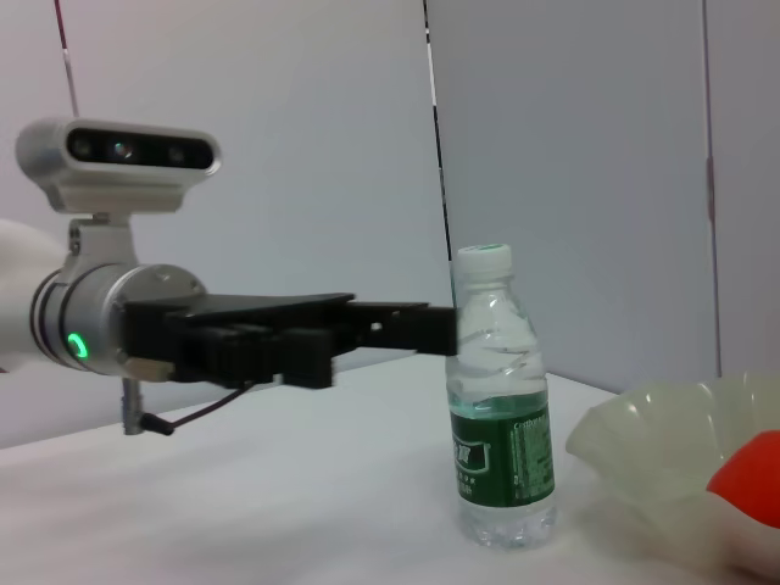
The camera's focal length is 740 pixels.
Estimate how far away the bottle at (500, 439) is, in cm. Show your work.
Real span ~ 17.8 cm
Edges: (485, 246), (510, 548)
Span in the image = sqrt((510 - 485)**2 + (548 - 246)**2) = 303 px
Distance from the camera = focal length * real span / span in the image = 740 * 17.8 / 303 = 43.5 cm
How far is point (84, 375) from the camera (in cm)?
78.5
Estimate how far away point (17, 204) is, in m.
0.74
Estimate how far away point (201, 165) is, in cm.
38.3
